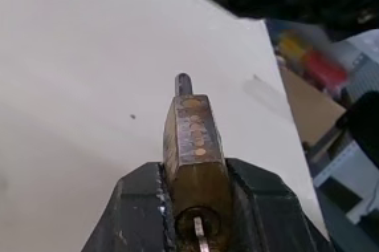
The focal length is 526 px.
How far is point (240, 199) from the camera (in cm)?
8.3
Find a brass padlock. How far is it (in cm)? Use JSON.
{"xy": [194, 166], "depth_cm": 9.0}
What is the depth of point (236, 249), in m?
0.081
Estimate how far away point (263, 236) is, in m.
0.072
